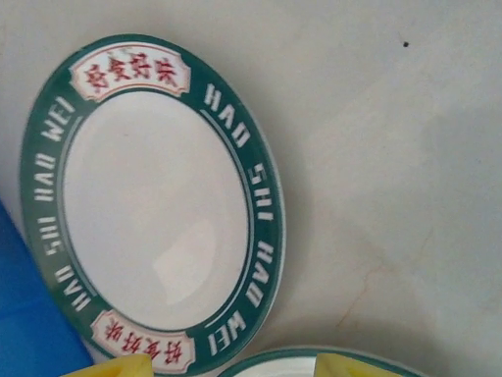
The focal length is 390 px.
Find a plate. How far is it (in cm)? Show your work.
Position in the image: (153, 208)
Opposite edges: (81, 50), (225, 361)
Size in the image = √((225 − 81)² + (361 − 50)²) = 343 px
Actual size ≈ 17.5 cm
Depth = focal length × actual size / size in the image = 390 × 17.5 / 343 = 19.9 cm
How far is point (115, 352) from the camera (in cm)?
23.3
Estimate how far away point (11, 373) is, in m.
0.225
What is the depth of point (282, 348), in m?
0.177
